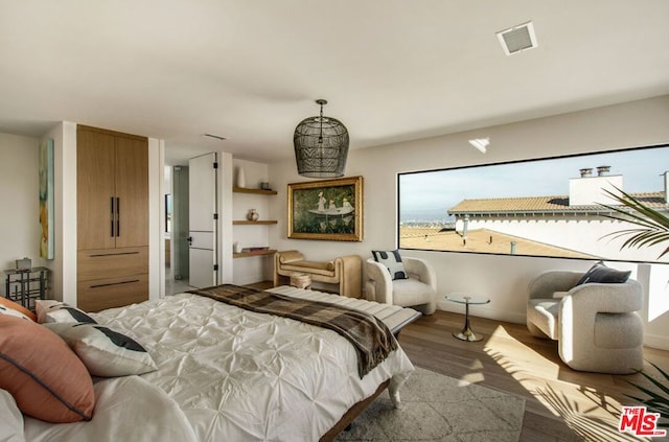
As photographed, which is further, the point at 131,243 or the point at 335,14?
the point at 131,243

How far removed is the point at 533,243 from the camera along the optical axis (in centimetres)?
389

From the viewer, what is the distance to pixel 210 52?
2213 mm

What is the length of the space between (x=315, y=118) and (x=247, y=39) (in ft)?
2.98

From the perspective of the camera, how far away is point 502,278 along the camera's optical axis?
13.0 ft

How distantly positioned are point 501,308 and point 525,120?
2.37m

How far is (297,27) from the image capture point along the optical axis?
6.38 feet

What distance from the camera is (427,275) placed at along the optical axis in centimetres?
421

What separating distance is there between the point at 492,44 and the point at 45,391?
290 centimetres

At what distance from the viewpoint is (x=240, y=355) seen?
151cm

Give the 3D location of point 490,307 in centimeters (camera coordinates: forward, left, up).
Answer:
(405, -206, -114)

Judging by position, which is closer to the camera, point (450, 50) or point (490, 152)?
point (450, 50)

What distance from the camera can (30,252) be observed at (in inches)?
168

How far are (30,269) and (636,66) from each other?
6735 mm

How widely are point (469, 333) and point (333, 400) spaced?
2.41 metres

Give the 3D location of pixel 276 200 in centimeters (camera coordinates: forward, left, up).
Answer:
(645, 122, 44)

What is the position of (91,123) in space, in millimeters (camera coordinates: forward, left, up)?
(3768, 2979, 1191)

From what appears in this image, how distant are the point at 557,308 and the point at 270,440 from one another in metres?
2.95

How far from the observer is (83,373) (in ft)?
3.62

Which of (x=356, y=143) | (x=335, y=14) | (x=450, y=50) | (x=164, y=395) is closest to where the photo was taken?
(x=164, y=395)

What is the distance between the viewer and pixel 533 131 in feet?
12.2

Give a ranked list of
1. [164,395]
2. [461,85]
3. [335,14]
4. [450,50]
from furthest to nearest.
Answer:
1. [461,85]
2. [450,50]
3. [335,14]
4. [164,395]
